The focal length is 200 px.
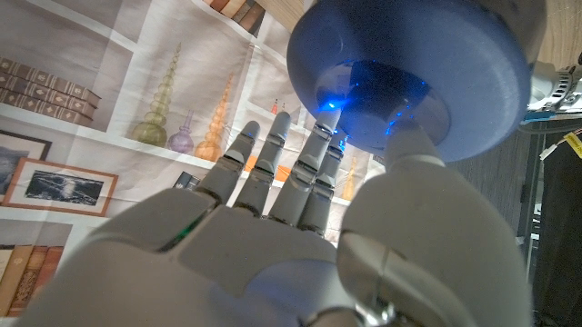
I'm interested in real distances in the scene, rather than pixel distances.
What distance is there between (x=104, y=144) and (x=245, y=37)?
366 mm

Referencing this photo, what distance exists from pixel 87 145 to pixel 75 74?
109mm

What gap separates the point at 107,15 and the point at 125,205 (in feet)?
1.022

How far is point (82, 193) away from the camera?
1.155ft

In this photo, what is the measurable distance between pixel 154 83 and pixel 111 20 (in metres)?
0.104

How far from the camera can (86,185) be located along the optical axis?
35.5cm

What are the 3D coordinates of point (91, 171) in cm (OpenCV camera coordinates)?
(-35.6, 0.1, 35.7)

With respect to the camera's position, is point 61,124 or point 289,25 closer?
point 61,124

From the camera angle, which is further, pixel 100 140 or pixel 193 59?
pixel 193 59

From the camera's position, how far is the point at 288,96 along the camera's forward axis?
0.576 meters

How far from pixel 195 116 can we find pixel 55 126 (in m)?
0.210

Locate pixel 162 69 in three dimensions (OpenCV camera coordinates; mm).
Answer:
(-265, -188, 409)

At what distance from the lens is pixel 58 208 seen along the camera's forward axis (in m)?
0.337

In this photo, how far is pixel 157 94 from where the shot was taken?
0.407 m

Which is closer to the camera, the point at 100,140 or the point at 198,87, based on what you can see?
the point at 100,140

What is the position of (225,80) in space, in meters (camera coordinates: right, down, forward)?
(-0.160, -0.196, 0.477)

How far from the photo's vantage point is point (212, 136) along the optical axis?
0.463m

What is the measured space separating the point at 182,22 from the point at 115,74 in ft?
0.534

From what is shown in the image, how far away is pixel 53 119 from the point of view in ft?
1.074

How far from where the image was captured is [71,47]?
33.3cm

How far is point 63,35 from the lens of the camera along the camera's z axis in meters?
0.327
